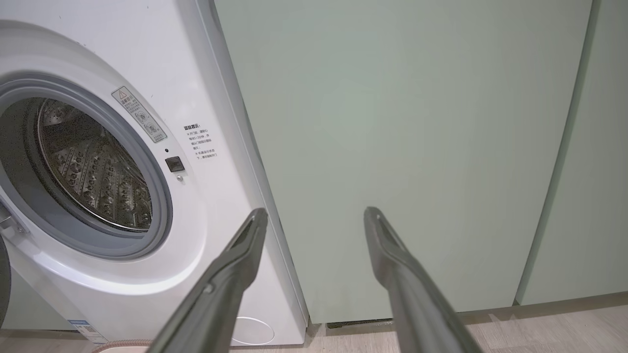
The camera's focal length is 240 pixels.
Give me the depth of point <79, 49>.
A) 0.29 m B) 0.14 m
A
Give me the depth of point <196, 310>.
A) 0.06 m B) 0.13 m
A
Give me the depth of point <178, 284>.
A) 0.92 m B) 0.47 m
B
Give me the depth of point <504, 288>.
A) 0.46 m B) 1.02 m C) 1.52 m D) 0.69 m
A
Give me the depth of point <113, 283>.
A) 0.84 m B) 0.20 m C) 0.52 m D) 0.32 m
C
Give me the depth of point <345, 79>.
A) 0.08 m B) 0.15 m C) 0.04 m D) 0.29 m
D
